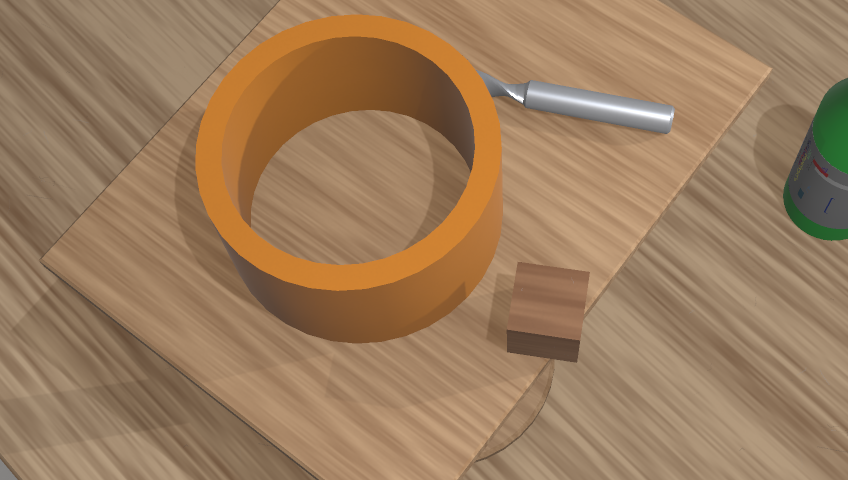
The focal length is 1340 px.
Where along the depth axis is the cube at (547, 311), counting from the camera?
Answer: 40.4cm.
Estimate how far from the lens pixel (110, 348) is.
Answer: 66.3cm.
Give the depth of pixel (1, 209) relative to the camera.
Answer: 69.6cm.
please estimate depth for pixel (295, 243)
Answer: 44.2cm.
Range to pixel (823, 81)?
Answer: 69.5cm.
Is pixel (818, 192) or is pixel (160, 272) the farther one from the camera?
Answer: Pixel (818, 192).
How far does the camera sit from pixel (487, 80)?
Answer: 45.1cm.
